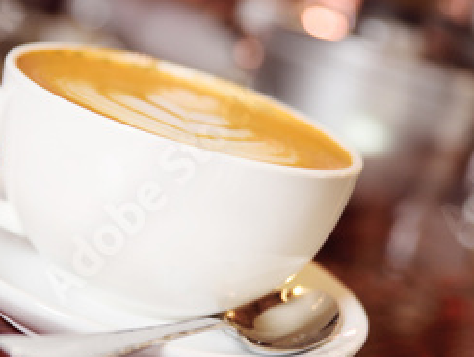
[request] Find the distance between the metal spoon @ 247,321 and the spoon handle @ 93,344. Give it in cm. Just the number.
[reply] 8.0
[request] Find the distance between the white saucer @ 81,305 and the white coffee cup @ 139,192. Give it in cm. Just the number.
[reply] 4.8
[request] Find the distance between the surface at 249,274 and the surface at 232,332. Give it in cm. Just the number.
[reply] 2.1
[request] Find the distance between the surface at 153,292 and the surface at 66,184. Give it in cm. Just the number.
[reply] 4.4
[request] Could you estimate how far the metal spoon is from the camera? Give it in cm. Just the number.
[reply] 40.3
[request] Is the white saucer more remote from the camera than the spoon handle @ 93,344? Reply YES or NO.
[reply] YES
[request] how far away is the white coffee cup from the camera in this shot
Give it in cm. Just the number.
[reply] 37.2
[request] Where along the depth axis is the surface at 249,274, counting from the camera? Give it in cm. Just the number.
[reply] 39.1
